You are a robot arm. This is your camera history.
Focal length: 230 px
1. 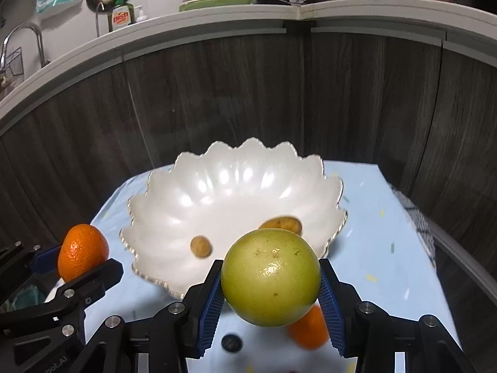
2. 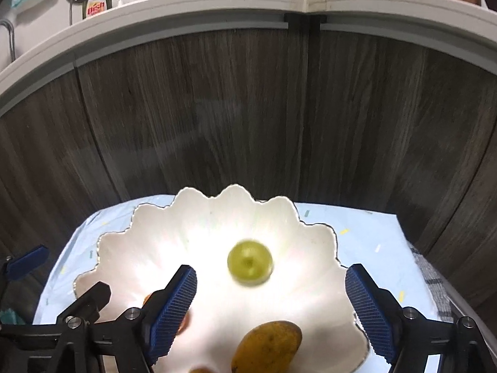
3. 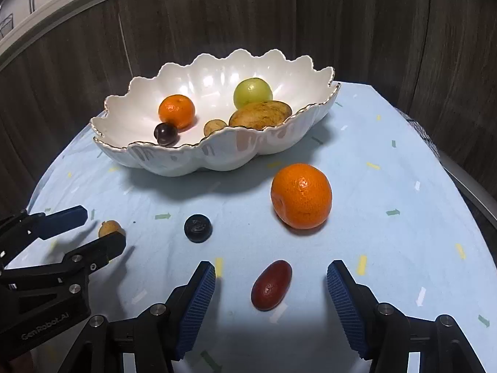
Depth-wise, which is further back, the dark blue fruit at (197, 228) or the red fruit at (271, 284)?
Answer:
The dark blue fruit
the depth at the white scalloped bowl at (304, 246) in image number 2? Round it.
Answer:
Approximately 9 inches
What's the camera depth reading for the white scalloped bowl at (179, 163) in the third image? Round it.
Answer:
Approximately 6 inches
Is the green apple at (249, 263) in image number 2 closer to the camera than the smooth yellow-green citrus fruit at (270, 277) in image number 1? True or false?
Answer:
False
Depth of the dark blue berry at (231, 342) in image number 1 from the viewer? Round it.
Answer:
Approximately 7 inches
